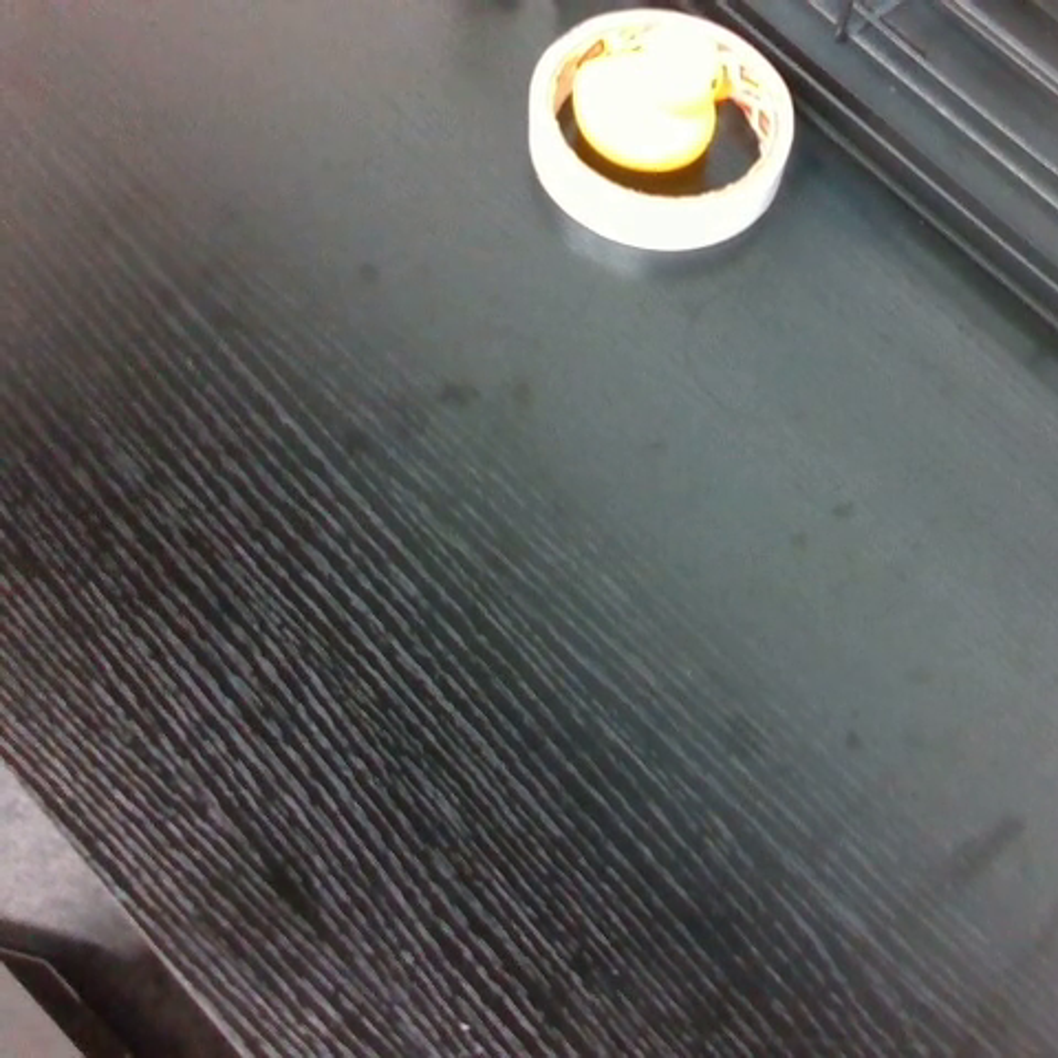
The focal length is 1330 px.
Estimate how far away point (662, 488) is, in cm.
42.4
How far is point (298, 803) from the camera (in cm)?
36.7
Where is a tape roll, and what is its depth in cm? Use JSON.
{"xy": [649, 221], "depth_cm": 45.3}
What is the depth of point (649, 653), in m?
0.400
